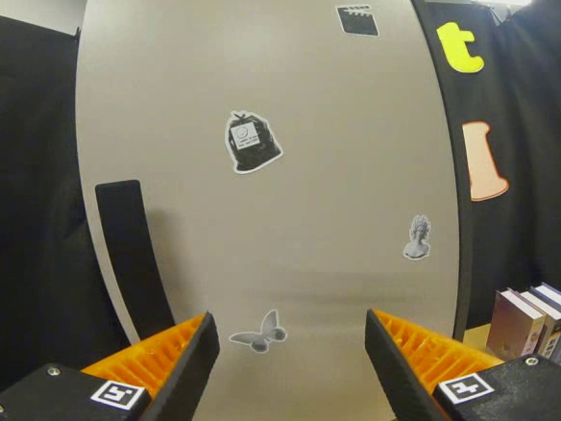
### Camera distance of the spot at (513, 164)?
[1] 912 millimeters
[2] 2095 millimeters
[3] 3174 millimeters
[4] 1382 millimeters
1

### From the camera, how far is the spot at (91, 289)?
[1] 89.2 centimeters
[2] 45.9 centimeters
1

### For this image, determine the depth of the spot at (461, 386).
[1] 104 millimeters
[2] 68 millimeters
2

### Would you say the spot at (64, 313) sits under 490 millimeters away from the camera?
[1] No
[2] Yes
1

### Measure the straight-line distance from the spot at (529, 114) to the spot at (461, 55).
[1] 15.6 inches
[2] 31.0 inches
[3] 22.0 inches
1

